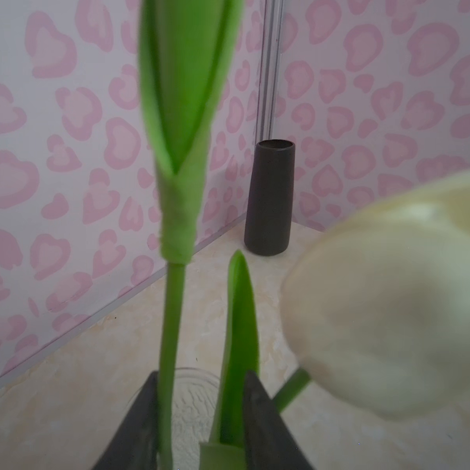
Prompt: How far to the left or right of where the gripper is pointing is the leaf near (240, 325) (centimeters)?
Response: 1.5 centimetres to the right.

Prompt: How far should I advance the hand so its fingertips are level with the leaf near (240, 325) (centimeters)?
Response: Around 1.1 centimetres.

